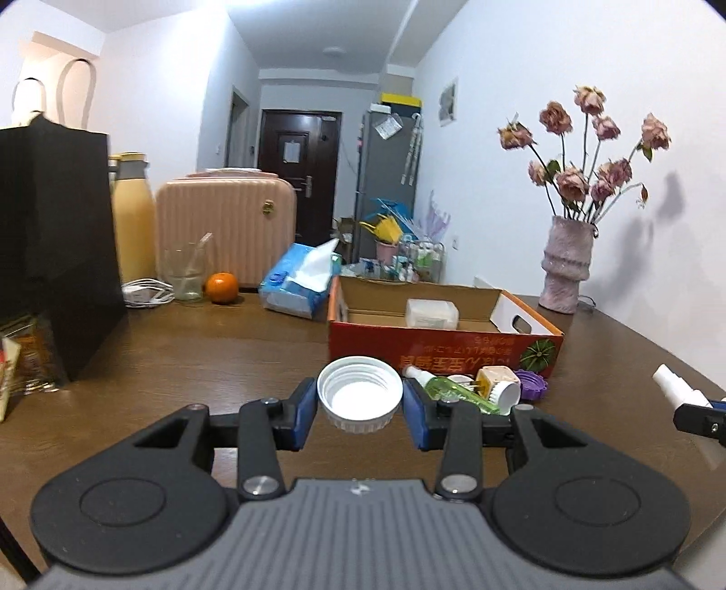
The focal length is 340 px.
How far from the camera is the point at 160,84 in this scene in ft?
6.965

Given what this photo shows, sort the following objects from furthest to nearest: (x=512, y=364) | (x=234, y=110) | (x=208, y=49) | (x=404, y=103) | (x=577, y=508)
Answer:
(x=234, y=110)
(x=404, y=103)
(x=208, y=49)
(x=512, y=364)
(x=577, y=508)

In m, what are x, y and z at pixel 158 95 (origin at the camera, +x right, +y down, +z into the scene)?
(-1.781, -1.820, 2.152)

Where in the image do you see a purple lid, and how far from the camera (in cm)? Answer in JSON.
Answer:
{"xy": [532, 385], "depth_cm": 37.9}

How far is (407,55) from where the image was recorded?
2.895m

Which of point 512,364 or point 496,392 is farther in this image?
point 512,364

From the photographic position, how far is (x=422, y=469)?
27.2cm

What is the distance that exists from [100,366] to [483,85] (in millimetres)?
2138

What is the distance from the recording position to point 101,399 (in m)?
0.290

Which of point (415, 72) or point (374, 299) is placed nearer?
point (374, 299)

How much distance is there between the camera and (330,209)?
4804 mm

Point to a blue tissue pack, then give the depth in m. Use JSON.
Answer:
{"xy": [298, 280], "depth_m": 0.563}

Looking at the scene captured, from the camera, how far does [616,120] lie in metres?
0.692

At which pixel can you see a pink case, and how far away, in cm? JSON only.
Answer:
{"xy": [226, 226], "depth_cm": 63.3}

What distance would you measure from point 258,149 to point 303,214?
3.937 feet

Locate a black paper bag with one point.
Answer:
(54, 245)

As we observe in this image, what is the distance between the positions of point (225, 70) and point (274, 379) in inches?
136.37

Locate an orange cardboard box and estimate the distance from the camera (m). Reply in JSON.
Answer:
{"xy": [435, 346], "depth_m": 0.412}

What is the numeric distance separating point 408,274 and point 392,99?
6.412 ft

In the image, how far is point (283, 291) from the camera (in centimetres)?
56.0

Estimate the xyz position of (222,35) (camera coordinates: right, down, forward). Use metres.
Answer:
(-1.288, -2.468, 2.199)

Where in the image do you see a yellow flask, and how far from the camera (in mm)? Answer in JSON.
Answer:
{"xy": [131, 218], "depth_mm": 605}

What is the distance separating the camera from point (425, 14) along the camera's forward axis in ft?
6.454
